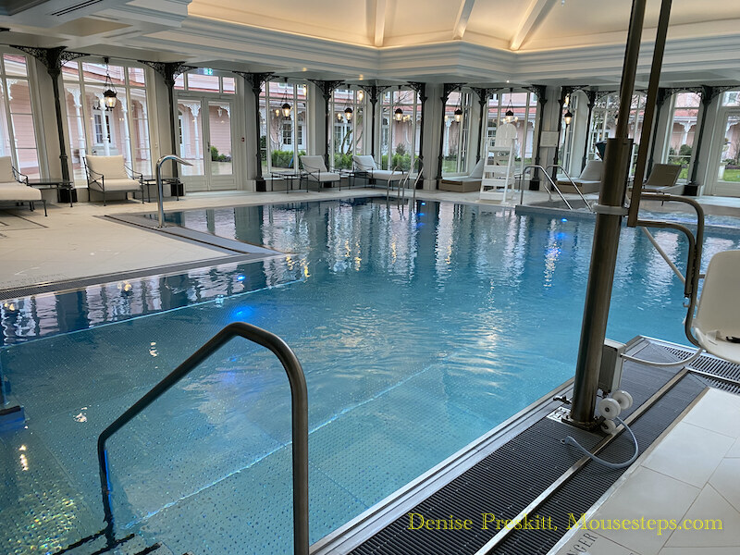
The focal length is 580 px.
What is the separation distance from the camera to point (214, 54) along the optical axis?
11.3 meters

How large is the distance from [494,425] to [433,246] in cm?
541

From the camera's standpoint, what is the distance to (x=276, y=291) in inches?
240

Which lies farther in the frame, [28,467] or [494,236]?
[494,236]

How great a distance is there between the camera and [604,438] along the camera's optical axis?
9.08 ft

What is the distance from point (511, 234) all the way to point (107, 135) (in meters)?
9.00

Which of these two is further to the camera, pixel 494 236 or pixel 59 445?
pixel 494 236

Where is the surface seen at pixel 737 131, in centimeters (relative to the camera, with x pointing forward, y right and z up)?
(1619, 1027, 407)

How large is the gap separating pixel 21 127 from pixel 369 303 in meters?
9.35

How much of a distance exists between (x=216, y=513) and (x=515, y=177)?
15.5m

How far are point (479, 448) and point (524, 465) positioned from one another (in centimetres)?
25

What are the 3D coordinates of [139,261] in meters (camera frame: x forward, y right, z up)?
(6.92, -2.76, 0.19)

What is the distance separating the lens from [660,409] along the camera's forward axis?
3.07 m

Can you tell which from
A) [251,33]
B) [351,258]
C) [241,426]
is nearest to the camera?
[241,426]

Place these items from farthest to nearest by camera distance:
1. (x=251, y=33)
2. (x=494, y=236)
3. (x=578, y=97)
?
(x=578, y=97), (x=251, y=33), (x=494, y=236)

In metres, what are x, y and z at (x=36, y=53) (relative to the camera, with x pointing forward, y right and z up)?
(10.73, -6.18, 4.16)

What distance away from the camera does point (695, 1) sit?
12055 millimetres

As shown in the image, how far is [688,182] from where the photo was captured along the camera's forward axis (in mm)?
16547

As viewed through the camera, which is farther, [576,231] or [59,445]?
[576,231]

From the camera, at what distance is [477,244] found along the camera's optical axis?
29.4ft

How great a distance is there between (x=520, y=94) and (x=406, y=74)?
683 cm

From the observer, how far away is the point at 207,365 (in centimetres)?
414

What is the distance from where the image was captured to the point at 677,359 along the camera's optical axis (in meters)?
3.67
